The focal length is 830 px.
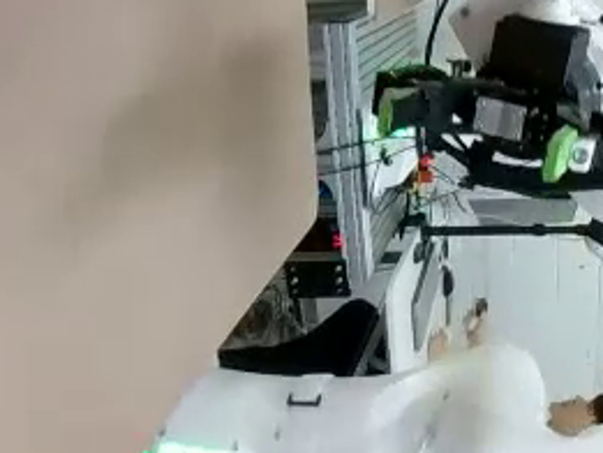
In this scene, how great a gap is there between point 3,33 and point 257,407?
595 millimetres

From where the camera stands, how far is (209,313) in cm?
67.2

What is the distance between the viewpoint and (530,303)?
2636 millimetres

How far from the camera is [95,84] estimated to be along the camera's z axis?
1.629ft

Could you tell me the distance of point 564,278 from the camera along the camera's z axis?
2.581m

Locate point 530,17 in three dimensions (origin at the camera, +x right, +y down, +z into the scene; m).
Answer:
(0.130, -0.126, 0.470)

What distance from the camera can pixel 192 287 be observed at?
0.645 m

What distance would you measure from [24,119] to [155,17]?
201mm

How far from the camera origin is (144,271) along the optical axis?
1.839 feet

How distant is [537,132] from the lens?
0.465 metres

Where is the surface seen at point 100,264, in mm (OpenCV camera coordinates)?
(-122, 20, 498)

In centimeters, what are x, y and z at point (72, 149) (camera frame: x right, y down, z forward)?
(-13.2, -4.6, 46.9)

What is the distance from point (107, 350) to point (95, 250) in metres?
0.061

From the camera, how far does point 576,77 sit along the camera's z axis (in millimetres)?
462

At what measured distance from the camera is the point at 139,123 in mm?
560
